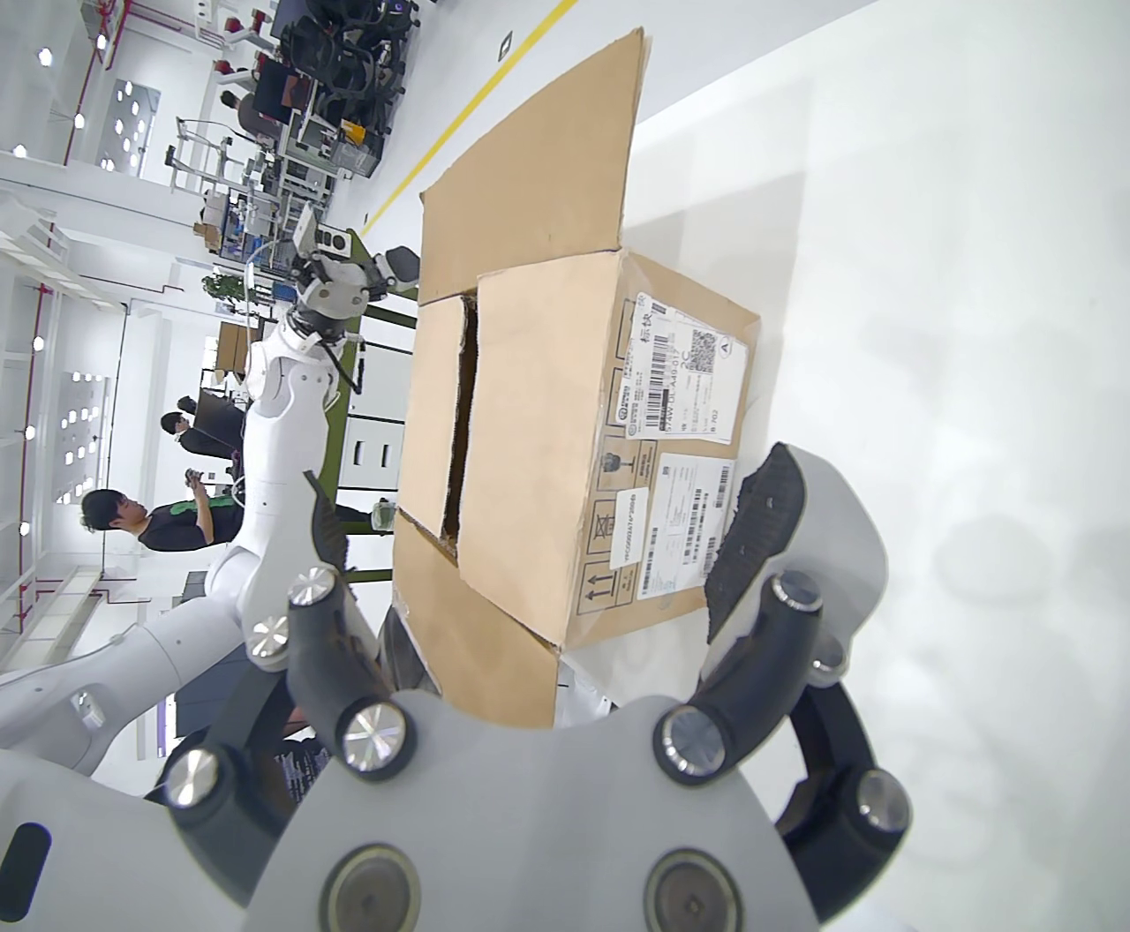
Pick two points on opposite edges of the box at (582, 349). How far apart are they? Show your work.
True size ≈ 37.0 cm
Edge pixels: (555, 685), (608, 47)
Size in the image = √((608 - 555)² + (685 - 47)²) = 640 px
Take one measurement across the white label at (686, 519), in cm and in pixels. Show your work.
True size ≈ 10.0 cm
Edge pixels: (675, 592), (697, 457)
Size in the image = √((697 - 675)² + (592 - 457)²) = 137 px
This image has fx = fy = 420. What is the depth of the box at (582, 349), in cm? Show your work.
Depth = focal length · true size / size in the image = 420 · 37.0 / 640 = 24.3 cm
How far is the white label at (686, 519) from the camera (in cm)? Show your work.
Depth = focal length · true size / size in the image = 420 · 10.0 / 137 = 30.7 cm
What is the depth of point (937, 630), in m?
0.224
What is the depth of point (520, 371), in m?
0.282
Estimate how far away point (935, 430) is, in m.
0.234
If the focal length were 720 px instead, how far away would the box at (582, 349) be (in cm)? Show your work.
Depth = focal length · true size / size in the image = 720 · 37.0 / 640 = 41.6 cm
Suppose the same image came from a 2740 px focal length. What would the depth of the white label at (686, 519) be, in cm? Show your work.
Depth = focal length · true size / size in the image = 2740 · 10.0 / 137 = 200.0 cm
